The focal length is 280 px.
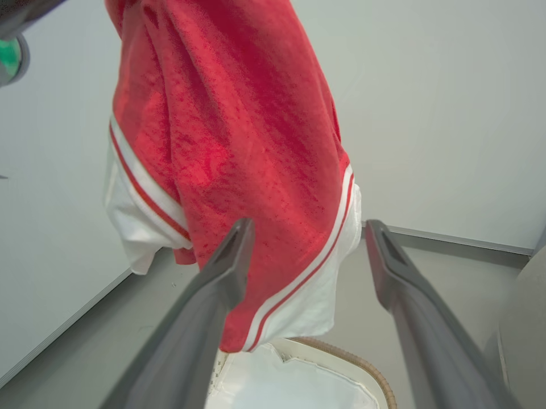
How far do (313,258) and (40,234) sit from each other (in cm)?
60.6

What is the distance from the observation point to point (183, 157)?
131mm

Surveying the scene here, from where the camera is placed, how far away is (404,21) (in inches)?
19.03

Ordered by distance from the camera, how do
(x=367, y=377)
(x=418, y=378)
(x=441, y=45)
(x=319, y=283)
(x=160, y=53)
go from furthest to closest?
1. (x=441, y=45)
2. (x=367, y=377)
3. (x=319, y=283)
4. (x=160, y=53)
5. (x=418, y=378)

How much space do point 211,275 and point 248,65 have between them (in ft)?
0.306

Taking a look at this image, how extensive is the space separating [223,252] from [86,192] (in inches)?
25.00

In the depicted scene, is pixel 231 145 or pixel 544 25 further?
pixel 544 25

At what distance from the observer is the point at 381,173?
65.7cm

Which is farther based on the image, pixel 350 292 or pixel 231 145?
pixel 350 292

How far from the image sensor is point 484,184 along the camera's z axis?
0.561m

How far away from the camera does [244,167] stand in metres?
0.132

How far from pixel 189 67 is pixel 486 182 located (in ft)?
2.154

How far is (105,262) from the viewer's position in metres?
0.671

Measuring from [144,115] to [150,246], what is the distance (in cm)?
6.5

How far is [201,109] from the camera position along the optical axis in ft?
0.423

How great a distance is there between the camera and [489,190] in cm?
56.1

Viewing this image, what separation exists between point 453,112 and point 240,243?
0.597m

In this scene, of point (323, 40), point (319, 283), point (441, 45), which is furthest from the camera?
point (323, 40)

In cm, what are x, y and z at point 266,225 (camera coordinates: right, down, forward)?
(-0.3, 1.1, 14.5)

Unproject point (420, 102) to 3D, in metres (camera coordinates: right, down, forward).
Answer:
(0.300, -0.208, 0.541)

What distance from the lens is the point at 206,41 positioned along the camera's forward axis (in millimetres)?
121

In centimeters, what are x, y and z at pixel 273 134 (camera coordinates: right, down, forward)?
(0.1, -3.4, 13.6)

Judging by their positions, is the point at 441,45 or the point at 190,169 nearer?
the point at 190,169
